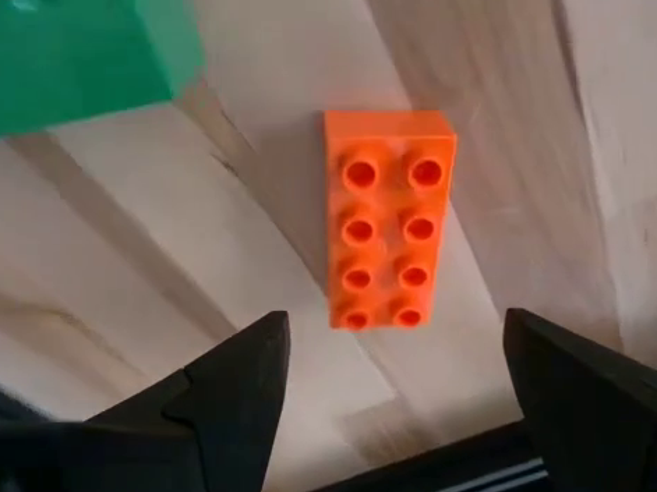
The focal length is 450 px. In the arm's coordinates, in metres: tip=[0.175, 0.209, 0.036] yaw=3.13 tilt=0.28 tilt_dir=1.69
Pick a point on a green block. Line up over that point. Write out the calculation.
Green block: at (23, 66)
Spot straight below the gripper: (391, 254)
Offset right in the picture ≈ -0.074 m
Offset up in the picture ≈ 0.057 m
Picture right, in the arm's axes = (cos(yaw), sin(yaw)) = (cos(3.13), sin(3.13)) = (-1.000, 0.012)
Picture up, in the arm's axes = (-sin(yaw), cos(yaw)) = (-0.012, -1.000)
Move = offset right · picture right + offset up · picture up = -0.074 · (-1.000, 0.012) + 0.057 · (-0.012, -1.000) = (0.073, -0.058) m
Target = tip + move = (0.175, 0.209) + (0.073, -0.058) = (0.248, 0.151) m
Distance to move = √(0.073² + (-0.058)²) = 0.093 m
Already lined up (within 0.02 m)? 0.093 ≥ 0.02, so no
